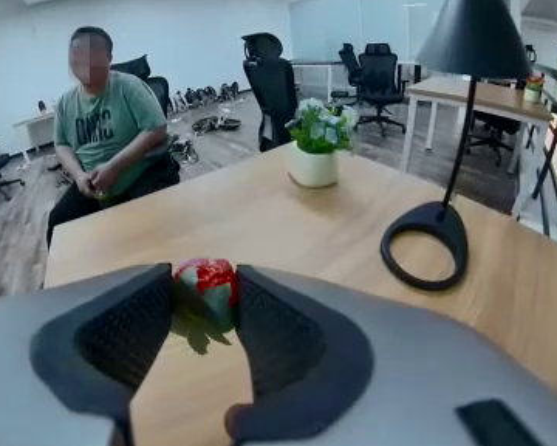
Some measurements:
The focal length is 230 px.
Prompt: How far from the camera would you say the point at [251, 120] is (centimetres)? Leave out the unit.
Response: 356.5

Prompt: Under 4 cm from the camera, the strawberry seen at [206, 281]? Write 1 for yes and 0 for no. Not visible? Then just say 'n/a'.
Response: 0

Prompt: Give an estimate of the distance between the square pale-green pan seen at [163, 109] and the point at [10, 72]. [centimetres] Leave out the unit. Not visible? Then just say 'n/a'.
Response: n/a

